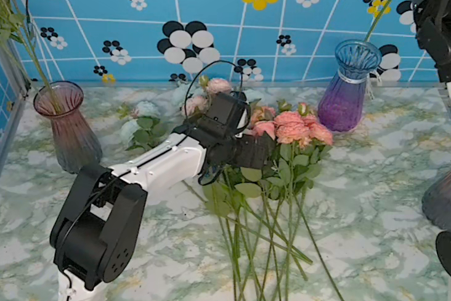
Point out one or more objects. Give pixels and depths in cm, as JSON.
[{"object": "pink grey ribbed glass vase", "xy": [79, 152], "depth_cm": 99.2}, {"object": "purple blue ribbed glass vase", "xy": [344, 93], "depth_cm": 103.5}]
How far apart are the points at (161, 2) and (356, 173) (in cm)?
61.0
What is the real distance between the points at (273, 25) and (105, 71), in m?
0.472
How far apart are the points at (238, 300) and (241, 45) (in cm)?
63.0
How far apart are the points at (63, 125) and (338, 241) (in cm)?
61.7
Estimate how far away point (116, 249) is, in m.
0.541
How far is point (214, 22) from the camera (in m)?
1.119
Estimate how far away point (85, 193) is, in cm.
56.2
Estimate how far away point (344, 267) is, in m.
0.914
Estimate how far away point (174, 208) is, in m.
0.997
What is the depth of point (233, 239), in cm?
94.3
